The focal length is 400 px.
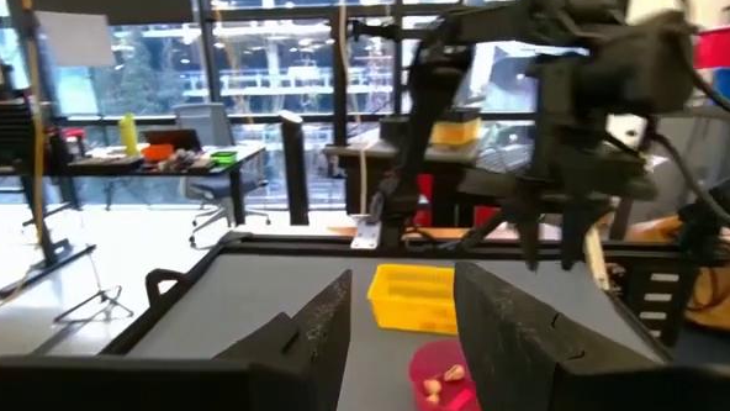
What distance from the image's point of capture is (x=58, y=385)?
35mm

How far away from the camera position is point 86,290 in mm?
2458

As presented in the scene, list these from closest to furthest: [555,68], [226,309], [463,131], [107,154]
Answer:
1. [555,68]
2. [226,309]
3. [463,131]
4. [107,154]

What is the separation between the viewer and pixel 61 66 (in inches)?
119.62

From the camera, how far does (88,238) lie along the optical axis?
3.217m

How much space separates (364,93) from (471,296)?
349.6 cm

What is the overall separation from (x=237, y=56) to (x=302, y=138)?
141.0cm

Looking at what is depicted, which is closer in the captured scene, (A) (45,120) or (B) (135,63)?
(A) (45,120)

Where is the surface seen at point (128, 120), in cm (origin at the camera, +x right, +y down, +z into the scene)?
(-141.7, -51.0, 236.8)

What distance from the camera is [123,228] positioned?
3.440m

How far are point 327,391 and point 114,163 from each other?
2.497m

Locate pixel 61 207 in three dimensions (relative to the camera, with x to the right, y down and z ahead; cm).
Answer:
(-233.8, 1.9, 301.0)

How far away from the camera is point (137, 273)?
2.664 metres

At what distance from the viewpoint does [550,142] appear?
0.391 m

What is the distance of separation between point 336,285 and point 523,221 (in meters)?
0.366

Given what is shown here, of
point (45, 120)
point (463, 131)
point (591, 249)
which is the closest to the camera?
point (591, 249)

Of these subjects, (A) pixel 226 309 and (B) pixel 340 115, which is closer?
(A) pixel 226 309

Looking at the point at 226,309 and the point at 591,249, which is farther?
the point at 591,249

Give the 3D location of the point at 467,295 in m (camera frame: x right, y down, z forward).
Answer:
(0.023, 0.021, 0.091)

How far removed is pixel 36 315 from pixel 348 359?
2.516m

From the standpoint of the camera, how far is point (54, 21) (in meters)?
2.925

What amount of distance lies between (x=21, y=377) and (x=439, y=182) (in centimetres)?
119.4

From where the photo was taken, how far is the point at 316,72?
349.7 cm
